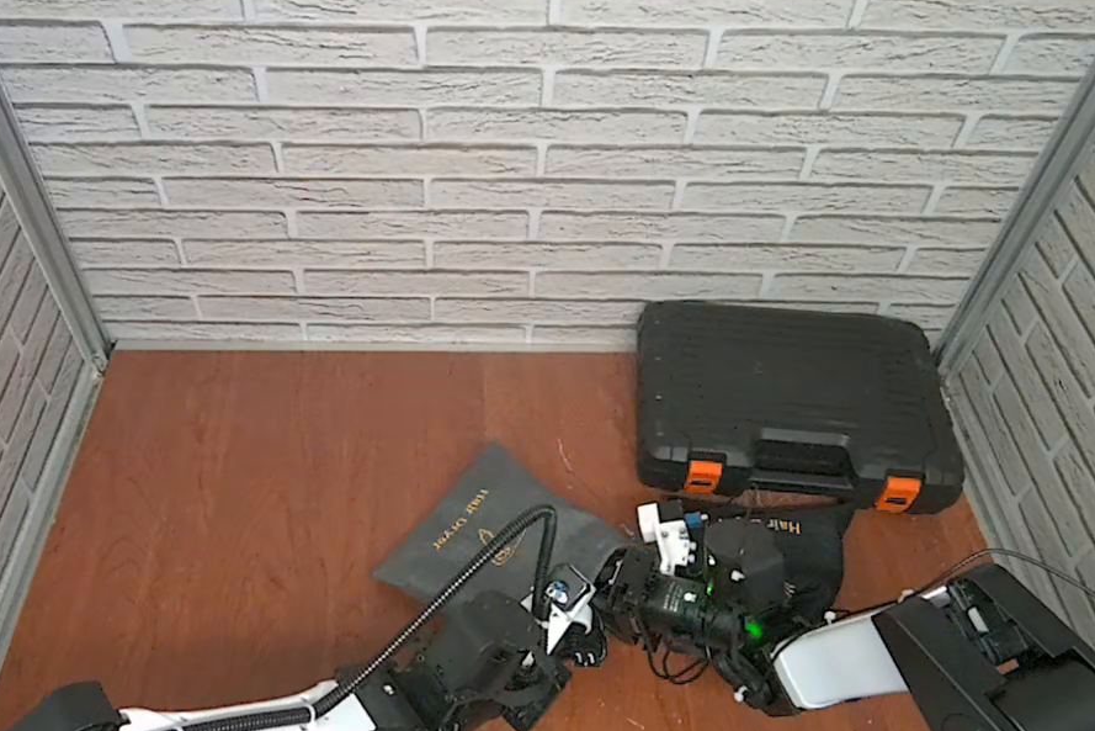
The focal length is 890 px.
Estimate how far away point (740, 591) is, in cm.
76.1
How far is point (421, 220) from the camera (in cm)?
111.0
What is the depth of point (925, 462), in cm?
101.7
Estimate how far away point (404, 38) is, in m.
0.933
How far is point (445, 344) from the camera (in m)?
1.263
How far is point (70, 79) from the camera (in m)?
0.967
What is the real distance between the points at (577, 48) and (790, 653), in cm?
64.4
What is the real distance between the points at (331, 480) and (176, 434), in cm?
21.6
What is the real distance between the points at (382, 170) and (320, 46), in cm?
16.4
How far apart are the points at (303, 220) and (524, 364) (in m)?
0.347
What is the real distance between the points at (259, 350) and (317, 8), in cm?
48.5
